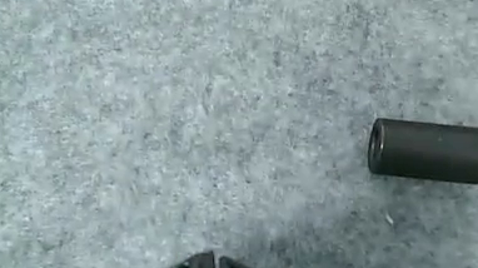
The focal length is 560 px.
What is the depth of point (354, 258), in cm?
17.5
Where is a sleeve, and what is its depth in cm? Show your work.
Position in the image: (428, 150)
Edge pixels: (427, 180), (432, 122)
Size in the image = sqrt((432 - 427)^2 + (180 - 122)^2) = 58 px
Real size: about 1.8 cm
Depth = focal length * real size / size in the image = 560 * 1.8 / 58 = 17.4 cm
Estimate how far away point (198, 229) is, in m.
0.18
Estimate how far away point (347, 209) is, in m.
0.18
